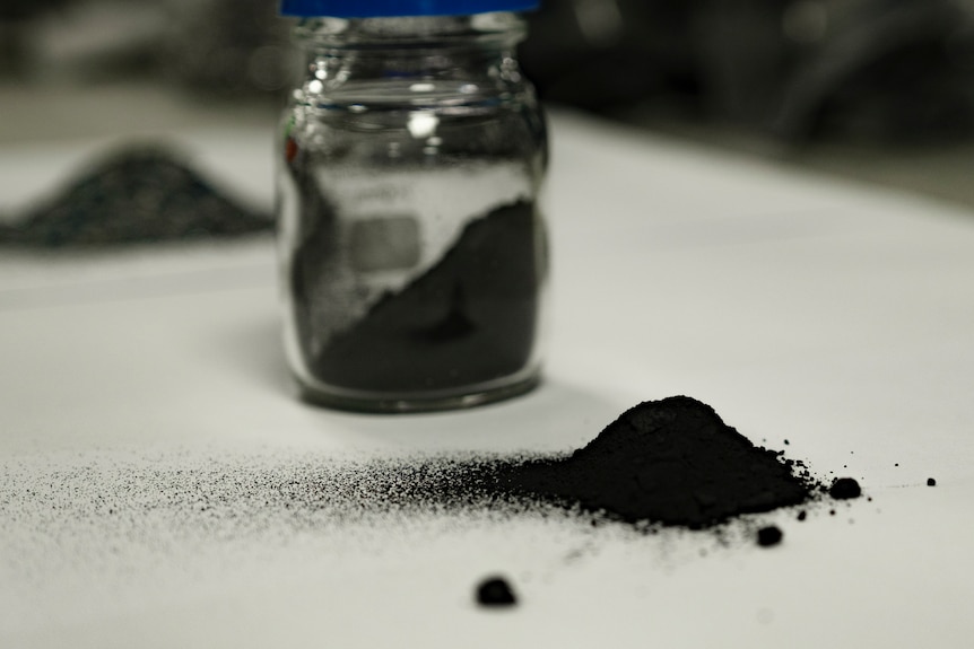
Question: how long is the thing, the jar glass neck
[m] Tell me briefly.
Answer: 0.048m.

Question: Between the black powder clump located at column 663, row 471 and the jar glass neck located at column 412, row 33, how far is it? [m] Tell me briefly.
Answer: My estimate is 0.110m.

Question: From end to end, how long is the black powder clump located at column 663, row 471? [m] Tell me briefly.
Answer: That's around 0.058m.

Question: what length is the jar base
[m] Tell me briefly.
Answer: My estimate is 0.050m.

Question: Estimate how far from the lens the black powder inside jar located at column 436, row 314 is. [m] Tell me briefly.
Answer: Approximately 0.399m.

